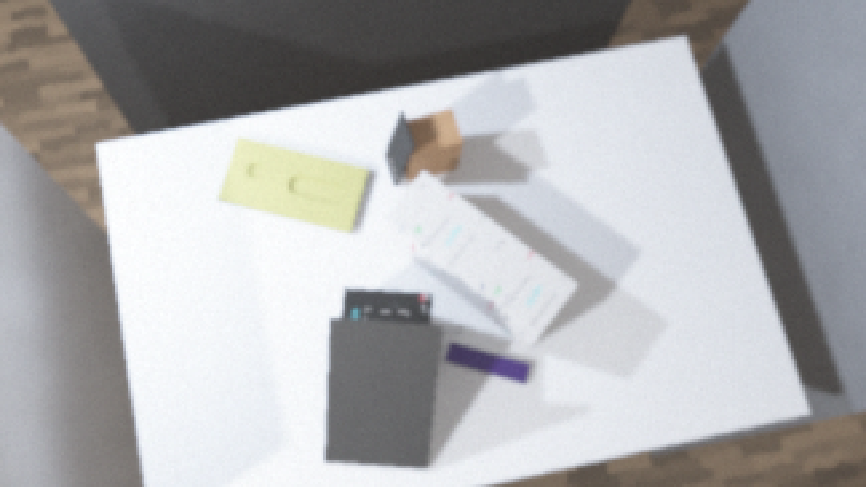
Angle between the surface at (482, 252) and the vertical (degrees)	90
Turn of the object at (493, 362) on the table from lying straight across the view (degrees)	15
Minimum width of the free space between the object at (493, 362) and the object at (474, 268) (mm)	20
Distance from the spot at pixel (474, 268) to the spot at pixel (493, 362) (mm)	128
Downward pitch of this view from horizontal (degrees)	71
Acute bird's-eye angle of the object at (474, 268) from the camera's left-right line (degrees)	38
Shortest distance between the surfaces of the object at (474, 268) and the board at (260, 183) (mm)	43
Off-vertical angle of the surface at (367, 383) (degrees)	51
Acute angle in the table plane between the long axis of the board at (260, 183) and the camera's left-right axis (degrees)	14
